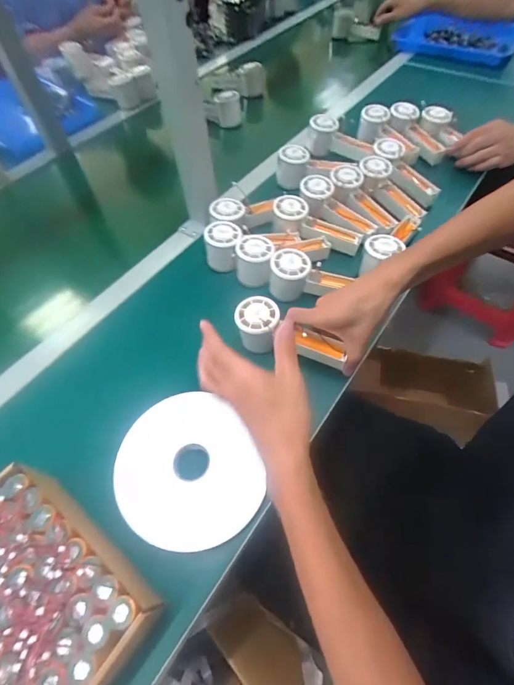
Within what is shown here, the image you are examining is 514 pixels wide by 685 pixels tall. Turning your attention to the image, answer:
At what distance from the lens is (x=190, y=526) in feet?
1.185

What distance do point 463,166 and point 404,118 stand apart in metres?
0.152

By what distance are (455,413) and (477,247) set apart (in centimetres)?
64.1

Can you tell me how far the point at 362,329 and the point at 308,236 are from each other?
0.769 ft

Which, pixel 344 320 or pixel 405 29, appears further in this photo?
pixel 405 29

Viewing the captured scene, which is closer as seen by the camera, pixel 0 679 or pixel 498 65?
pixel 0 679

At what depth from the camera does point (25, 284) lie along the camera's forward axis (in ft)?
3.162

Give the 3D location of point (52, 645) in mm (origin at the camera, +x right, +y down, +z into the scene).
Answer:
(-156, 231, 269)

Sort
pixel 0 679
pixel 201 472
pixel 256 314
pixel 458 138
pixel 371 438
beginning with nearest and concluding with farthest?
pixel 0 679, pixel 201 472, pixel 256 314, pixel 371 438, pixel 458 138

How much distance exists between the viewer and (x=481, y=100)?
1021 mm

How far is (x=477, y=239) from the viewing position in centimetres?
37.1

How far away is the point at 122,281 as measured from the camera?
632 mm

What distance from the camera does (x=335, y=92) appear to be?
118.4cm

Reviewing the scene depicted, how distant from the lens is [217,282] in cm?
58.4

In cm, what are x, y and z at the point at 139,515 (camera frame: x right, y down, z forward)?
(-12.1, 17.9, 36.5)

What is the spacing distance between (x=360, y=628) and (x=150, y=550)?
0.671ft

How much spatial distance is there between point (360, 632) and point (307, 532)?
68 millimetres

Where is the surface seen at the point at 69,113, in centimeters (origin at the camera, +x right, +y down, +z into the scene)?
(-47.4, -57.9, 89.1)

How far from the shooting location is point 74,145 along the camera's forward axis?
100.7 centimetres

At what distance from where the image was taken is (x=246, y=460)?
0.389 metres

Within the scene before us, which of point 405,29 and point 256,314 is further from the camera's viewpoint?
point 405,29

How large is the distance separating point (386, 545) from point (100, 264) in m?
1.002

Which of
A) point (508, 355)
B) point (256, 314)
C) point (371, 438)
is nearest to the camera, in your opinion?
point (256, 314)
